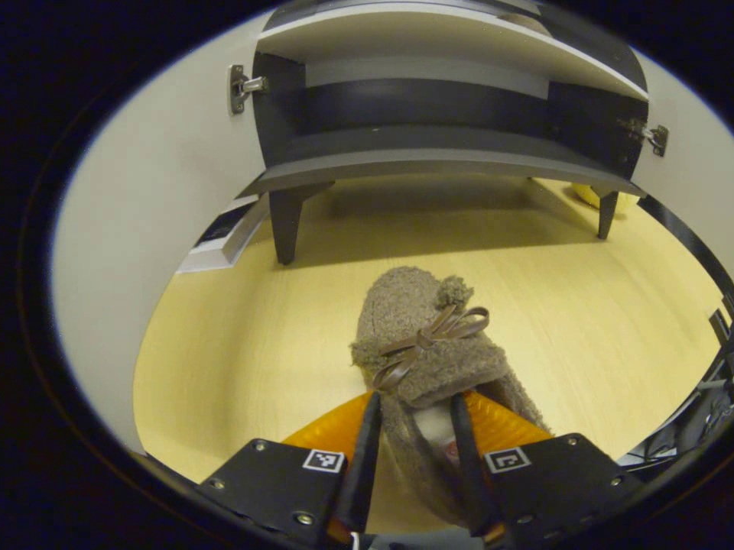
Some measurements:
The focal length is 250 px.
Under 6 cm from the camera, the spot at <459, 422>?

no

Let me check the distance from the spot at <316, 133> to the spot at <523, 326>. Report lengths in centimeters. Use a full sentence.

The Euclidean distance from the spot at <316, 133> to the spot at <523, 326> measures 42.6 cm.

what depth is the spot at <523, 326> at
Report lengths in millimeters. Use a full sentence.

The distance from the camera to the spot at <523, 326> is 182 mm.

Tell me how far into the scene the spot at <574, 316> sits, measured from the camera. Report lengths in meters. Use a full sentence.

The range from the camera to the spot at <574, 316> is 0.175 m.

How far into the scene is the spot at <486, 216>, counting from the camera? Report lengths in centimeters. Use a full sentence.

The z-distance from the camera to the spot at <486, 216> is 30.9 cm.

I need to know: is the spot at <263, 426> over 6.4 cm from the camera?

yes

